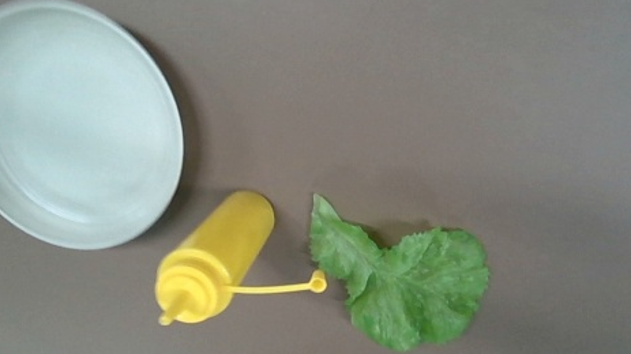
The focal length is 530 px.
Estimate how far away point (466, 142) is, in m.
0.409
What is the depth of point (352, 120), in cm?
41.4
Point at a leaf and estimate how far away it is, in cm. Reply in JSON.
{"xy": [414, 293], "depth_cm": 43.4}
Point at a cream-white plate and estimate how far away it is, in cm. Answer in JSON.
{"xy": [63, 117], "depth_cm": 43.6}
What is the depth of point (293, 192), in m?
0.440
